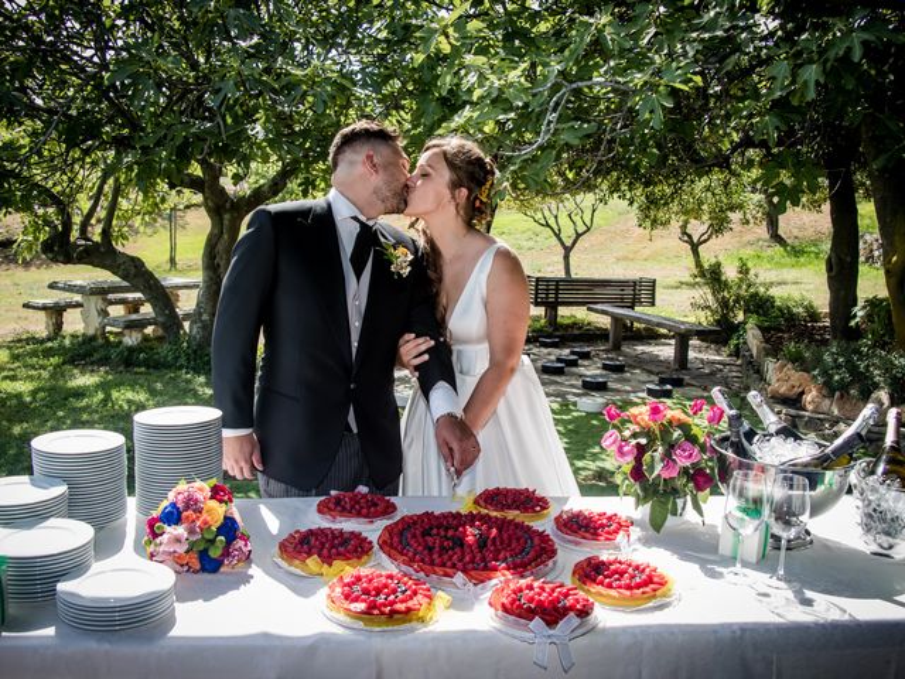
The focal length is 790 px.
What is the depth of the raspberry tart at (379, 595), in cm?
187.7
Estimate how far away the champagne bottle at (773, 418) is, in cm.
264.4
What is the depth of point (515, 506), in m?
2.566
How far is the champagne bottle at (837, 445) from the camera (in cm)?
240.8
